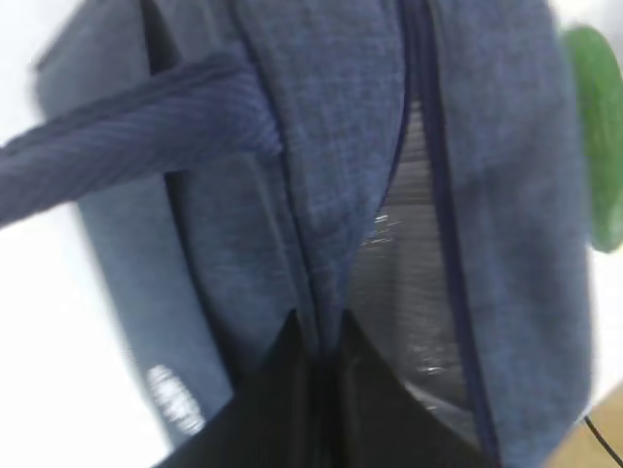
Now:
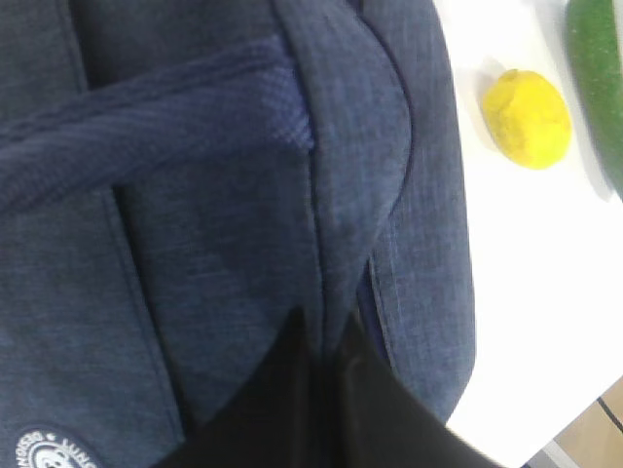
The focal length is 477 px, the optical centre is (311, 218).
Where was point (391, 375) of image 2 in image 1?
on the gripper
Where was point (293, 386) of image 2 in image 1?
on the gripper
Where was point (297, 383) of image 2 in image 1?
on the gripper
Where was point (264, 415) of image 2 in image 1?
on the gripper
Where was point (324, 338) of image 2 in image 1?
on the gripper
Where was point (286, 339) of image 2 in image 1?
on the gripper
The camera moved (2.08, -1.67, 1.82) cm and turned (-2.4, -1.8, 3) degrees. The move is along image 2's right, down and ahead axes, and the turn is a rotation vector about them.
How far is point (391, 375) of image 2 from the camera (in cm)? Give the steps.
In image 1: it moves with the camera, so can't triangulate
Depth by eye ≈ 8.7 cm
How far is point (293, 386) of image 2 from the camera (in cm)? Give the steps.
In image 1: it moves with the camera, so can't triangulate
Depth by eye ≈ 8.2 cm
